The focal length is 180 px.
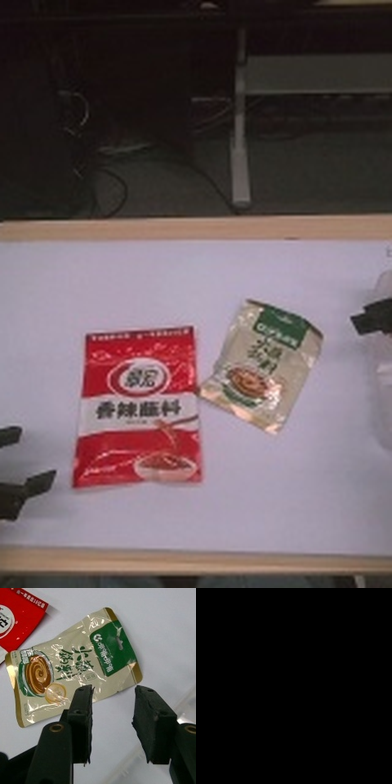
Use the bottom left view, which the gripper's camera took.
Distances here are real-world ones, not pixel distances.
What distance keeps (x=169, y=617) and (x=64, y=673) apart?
17.6cm

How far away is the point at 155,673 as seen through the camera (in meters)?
0.24

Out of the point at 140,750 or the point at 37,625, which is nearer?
the point at 140,750

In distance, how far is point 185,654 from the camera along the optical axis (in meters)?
0.24

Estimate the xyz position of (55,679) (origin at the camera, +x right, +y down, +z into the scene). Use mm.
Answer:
(-58, -8, 243)

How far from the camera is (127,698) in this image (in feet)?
0.76

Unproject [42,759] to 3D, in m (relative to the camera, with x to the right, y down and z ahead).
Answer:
(-0.017, 0.022, 0.053)

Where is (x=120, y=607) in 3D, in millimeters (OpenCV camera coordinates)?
(36, -127, 286)

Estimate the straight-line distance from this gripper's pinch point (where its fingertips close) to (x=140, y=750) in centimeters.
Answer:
12.4

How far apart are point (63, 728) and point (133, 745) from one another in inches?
6.40

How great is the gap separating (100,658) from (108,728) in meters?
0.10

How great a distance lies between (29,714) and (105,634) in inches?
6.01

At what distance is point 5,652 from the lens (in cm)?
28.0

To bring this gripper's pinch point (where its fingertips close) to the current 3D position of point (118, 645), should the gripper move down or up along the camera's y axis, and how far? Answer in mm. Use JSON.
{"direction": "up", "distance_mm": 63}

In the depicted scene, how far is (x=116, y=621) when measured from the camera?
0.26 metres

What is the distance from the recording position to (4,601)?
320 mm

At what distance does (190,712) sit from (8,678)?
0.26 metres

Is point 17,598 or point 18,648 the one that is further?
point 17,598

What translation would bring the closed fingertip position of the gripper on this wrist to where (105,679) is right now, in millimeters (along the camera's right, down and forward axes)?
(3, -15, 129)

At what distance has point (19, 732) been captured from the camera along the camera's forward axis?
235 millimetres

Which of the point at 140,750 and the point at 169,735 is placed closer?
the point at 169,735

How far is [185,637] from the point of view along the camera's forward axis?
25.1 centimetres

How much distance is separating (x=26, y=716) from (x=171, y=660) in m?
0.21

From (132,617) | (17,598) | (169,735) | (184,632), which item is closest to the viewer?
(169,735)

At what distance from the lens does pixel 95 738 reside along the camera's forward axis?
0.22 m

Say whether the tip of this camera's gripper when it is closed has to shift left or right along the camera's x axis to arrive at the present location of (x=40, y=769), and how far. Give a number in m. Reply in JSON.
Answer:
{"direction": "left", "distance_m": 0.024}

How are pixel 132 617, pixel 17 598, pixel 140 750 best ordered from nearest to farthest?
pixel 140 750 < pixel 132 617 < pixel 17 598
